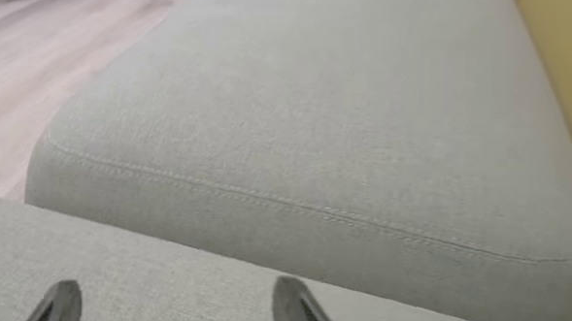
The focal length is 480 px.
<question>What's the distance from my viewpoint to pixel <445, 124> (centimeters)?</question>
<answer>Approx. 53cm</answer>
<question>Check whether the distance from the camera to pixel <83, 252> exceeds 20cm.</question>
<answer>Yes</answer>
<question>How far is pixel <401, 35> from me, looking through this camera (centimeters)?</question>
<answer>Approx. 70cm</answer>
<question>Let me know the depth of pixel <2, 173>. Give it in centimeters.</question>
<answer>Approx. 95cm</answer>
